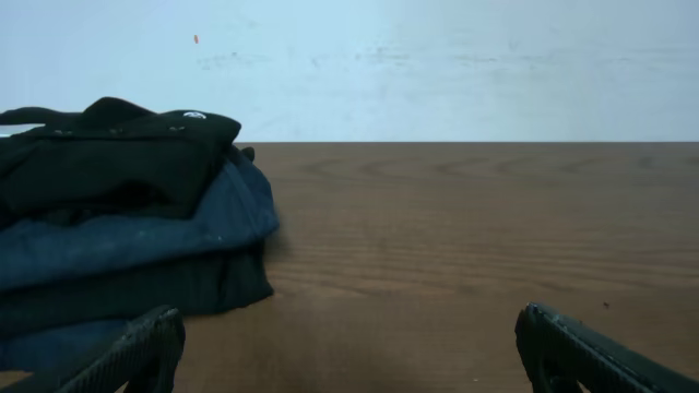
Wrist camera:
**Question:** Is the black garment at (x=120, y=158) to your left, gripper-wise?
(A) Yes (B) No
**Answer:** A

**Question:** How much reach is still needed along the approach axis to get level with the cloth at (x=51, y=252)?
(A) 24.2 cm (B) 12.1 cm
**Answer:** B

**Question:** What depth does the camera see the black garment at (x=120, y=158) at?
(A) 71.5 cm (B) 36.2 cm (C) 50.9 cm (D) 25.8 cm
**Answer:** D

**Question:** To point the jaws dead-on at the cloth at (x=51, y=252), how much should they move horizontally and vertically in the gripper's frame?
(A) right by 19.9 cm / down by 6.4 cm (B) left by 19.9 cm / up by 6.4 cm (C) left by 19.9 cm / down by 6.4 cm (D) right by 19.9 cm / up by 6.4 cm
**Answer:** C

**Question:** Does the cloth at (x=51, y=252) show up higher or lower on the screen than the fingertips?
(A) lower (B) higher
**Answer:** B

